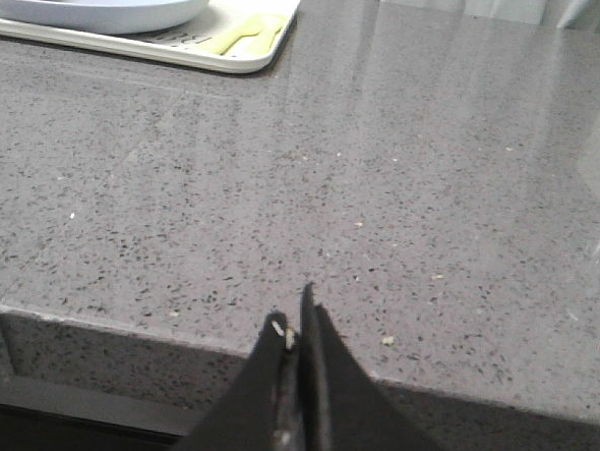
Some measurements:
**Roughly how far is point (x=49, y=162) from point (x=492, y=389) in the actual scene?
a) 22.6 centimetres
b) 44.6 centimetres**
a

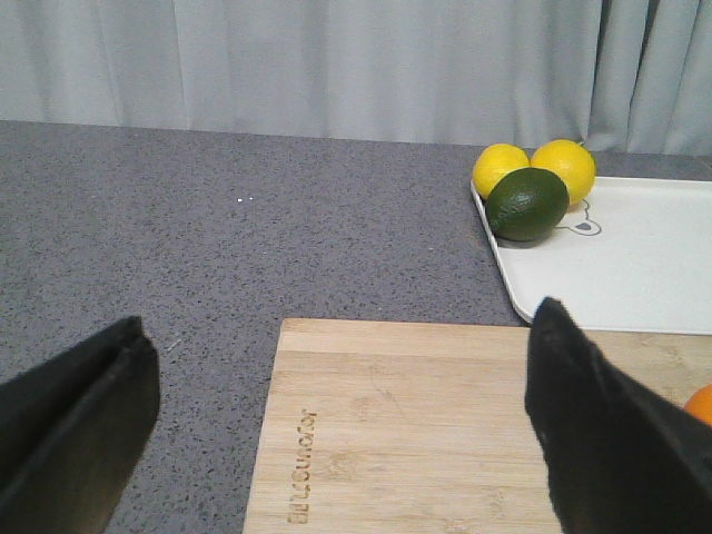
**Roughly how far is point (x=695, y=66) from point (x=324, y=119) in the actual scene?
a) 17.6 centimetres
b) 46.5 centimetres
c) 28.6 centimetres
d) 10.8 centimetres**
b

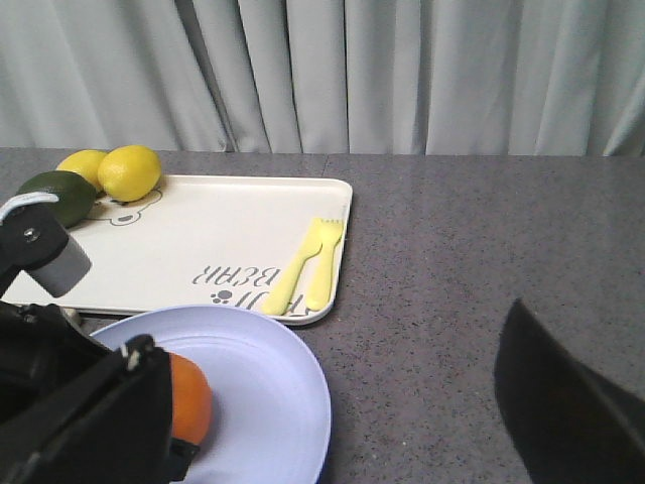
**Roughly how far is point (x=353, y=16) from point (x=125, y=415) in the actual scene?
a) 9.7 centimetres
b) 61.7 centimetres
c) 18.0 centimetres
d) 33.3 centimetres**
b

